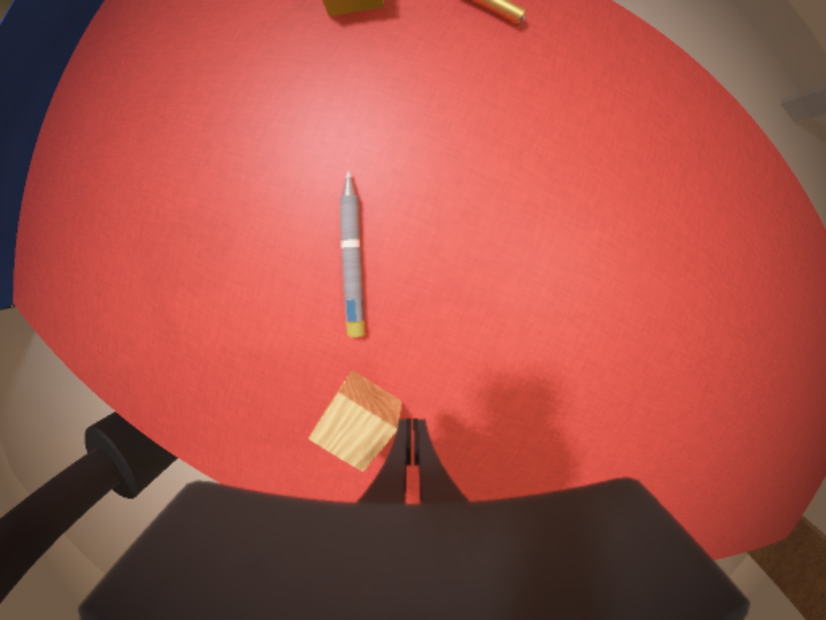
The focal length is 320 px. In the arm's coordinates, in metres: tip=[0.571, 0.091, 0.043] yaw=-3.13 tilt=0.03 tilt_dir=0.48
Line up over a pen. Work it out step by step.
Pen: at (352, 260)
Spot straight below the gripper: (414, 374)
Error right in the image ≈ -0.034 m
Error up in the image ≈ 0.069 m
Image right, in the arm's axes = (cos(yaw), sin(yaw)) = (cos(-3.13), sin(-3.13)) = (-1.000, -0.012)
Image up, in the arm's axes = (-sin(yaw), cos(yaw)) = (0.012, -1.000)
Move = error right × image right + error up × image up = -0.034 × (-1.000, -0.012) + 0.069 × (0.012, -1.000) = (0.035, -0.069) m
New position = tip + move = (0.571, 0.091) + (0.035, -0.069) = (0.606, 0.022) m
Distance to move = √(0.035² + (-0.069)²) = 0.077 m
Lined up before moving (within 0.02 m)? 0.077 ≥ 0.02, so no
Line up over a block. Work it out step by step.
Block: at (357, 422)
Spot straight below the gripper: (414, 374)
Error right in the image ≈ -0.029 m
Error up in the image ≈ -0.014 m
Image right, in the arm's axes = (cos(yaw), sin(yaw)) = (cos(-3.13), sin(-3.13)) = (-1.000, -0.012)
Image up, in the arm's axes = (-sin(yaw), cos(yaw)) = (0.012, -1.000)
Move = error right × image right + error up × image up = -0.029 × (-1.000, -0.012) + (-0.014) × (0.012, -1.000) = (0.029, 0.014) m
New position = tip + move = (0.571, 0.091) + (0.029, 0.014) = (0.600, 0.105) m
Distance to move = √(0.029² + 0.014²) = 0.032 m
Lined up before moving (within 0.02 m)? 0.032 ≥ 0.02, so no
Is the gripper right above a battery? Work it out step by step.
Battery: at (504, 10)
Spot straight below the gripper: (414, 374)
Error right in the image ≈ 0.061 m
Error up in the image ≈ 0.244 m
Image right, in the arm's axes = (cos(yaw), sin(yaw)) = (cos(-3.13), sin(-3.13)) = (-1.000, -0.012)
Image up, in the arm's axes = (-sin(yaw), cos(yaw)) = (0.012, -1.000)
Move = error right × image right + error up × image up = 0.061 × (-1.000, -0.012) + 0.244 × (0.012, -1.000) = (-0.058, -0.245) m
New position = tip + move = (0.571, 0.091) + (-0.058, -0.245) = (0.513, -0.154) m
Distance to move = √((-0.058)² + (-0.245)²) = 0.252 m
Lined up (within 0.02 m)? 0.252 ≥ 0.02, so no
